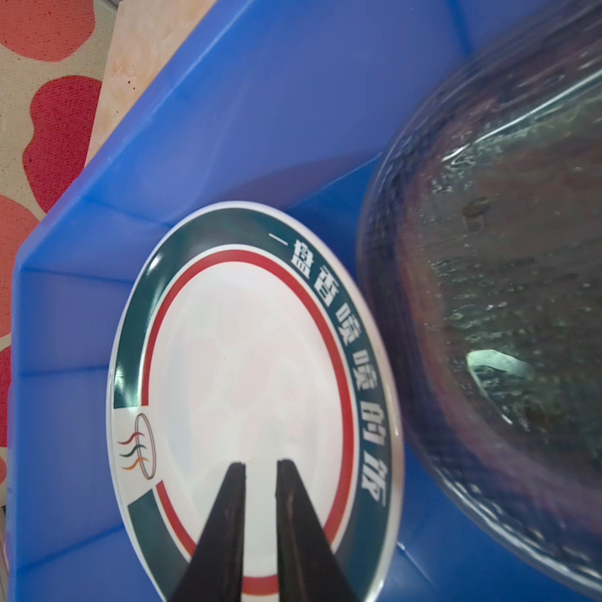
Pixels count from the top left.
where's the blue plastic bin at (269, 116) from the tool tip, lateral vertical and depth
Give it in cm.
0.6 to the right, 8.5 up, 7.6 forward
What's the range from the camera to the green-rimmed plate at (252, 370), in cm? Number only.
16.3
